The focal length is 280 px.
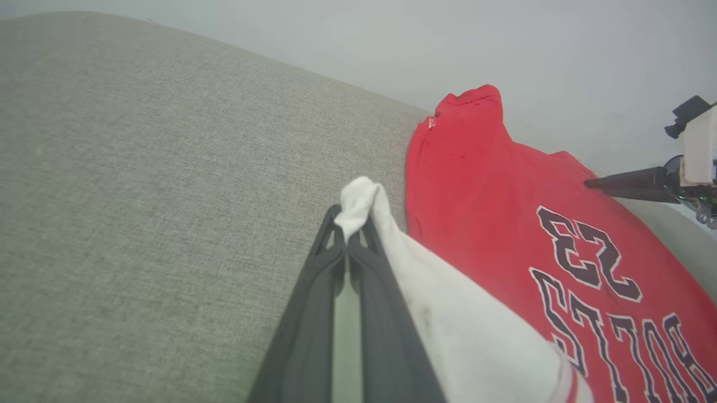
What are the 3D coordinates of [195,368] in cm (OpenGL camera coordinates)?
(-6.3, -6.9, -10.5)

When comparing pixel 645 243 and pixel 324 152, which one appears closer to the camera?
pixel 324 152

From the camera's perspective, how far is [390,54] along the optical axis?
1.601ft

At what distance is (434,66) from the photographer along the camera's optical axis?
499 millimetres

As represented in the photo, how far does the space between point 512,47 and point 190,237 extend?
0.564 m

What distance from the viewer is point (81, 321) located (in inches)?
4.04

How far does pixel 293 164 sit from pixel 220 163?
0.156ft

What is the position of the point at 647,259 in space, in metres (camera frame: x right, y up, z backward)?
(0.301, -0.069, -0.267)

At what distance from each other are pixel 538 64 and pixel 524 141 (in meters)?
0.166

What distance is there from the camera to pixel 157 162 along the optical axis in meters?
0.163

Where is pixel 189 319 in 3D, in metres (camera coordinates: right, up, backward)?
(-0.071, -0.054, -0.115)

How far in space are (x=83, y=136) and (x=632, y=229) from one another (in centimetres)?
51.5

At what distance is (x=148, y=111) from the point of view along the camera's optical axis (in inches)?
7.52

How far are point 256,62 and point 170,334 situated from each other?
295 millimetres

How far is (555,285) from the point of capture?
194 millimetres

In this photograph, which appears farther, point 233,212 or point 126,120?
point 126,120

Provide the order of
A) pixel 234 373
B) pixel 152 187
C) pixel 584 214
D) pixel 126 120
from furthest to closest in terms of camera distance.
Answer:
1. pixel 584 214
2. pixel 126 120
3. pixel 152 187
4. pixel 234 373

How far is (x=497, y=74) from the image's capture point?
19.88 inches

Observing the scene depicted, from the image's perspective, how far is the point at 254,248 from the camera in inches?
5.68

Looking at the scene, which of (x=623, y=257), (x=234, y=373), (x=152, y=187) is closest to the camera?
(x=234, y=373)

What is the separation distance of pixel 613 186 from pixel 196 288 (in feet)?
1.491

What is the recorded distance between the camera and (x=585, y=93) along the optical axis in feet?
1.705

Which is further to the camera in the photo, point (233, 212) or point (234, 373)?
point (233, 212)
